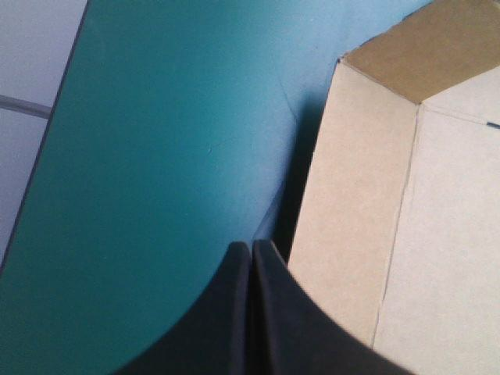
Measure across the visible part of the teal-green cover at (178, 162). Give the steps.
Physical span ≈ 18.5 cm
Edges: (63, 84), (270, 226)
Span in the image = √((270 − 63)² + (226 − 84)²) = 251 px
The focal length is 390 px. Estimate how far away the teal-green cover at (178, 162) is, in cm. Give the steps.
Distance = focal length × physical span / span in the image = 390 × 18.5 / 251 = 28.7 cm
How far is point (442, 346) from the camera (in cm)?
30.4
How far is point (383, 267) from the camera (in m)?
0.304
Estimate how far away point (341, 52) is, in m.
0.313
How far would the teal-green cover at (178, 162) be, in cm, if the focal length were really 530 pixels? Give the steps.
Distance = focal length × physical span / span in the image = 530 × 18.5 / 251 = 39.1 cm
